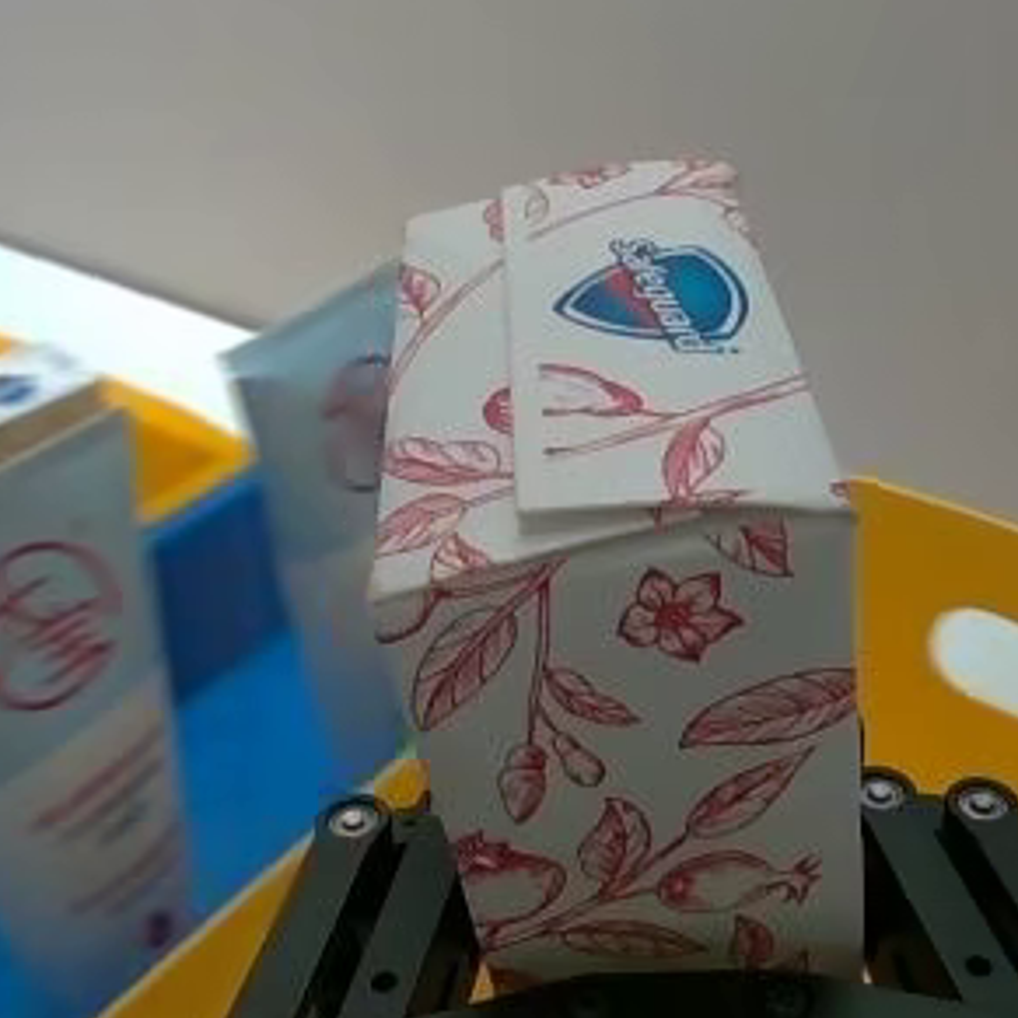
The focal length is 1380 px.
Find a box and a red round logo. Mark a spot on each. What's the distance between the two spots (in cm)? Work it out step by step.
Box: at (617, 526), depth ≈ 10.3 cm
Red round logo: at (50, 603), depth ≈ 29.5 cm
Gap across the image ≈ 12.1 cm
Depth gap = 29.5 − 10.3 = 19.2 cm
Distance = √(gap across the image² + depth gap²) = √(12.1² + 19.2²) = 22.7 cm
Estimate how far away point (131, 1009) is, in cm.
24.9
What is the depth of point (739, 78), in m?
0.47
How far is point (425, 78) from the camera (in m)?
0.56
